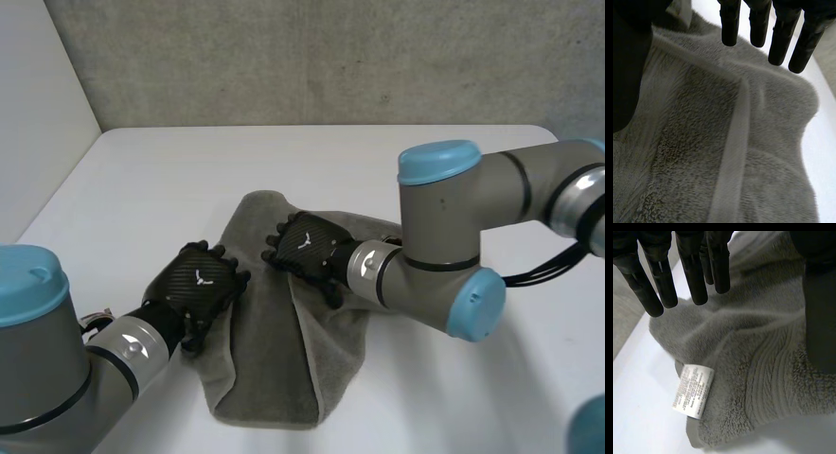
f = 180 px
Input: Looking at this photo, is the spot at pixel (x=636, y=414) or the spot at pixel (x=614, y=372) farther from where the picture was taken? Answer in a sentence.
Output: Between the spot at pixel (x=636, y=414) and the spot at pixel (x=614, y=372), the object deeper in the scene is the spot at pixel (x=614, y=372).
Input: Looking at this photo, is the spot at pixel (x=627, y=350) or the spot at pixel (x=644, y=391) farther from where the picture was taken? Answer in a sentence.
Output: Between the spot at pixel (x=627, y=350) and the spot at pixel (x=644, y=391), the object deeper in the scene is the spot at pixel (x=627, y=350).
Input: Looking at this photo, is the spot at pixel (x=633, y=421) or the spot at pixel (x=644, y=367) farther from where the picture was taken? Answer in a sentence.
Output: Between the spot at pixel (x=633, y=421) and the spot at pixel (x=644, y=367), the object deeper in the scene is the spot at pixel (x=644, y=367).
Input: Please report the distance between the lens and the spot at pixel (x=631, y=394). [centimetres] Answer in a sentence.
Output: The estimated depth of the spot at pixel (x=631, y=394) from the camera is 40cm.
